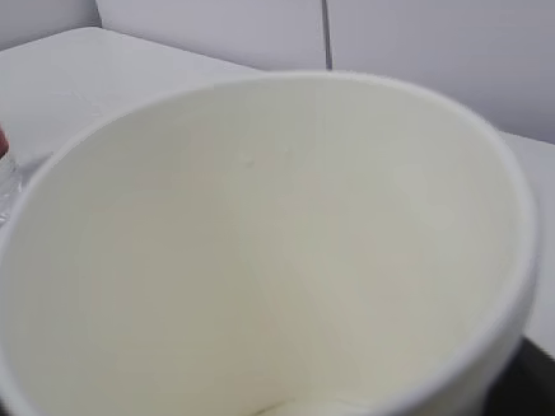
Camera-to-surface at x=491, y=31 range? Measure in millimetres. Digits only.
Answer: 402
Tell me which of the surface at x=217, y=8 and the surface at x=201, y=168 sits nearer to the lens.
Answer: surface at x=201, y=168
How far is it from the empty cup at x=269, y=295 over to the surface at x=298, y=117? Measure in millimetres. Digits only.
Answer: 43
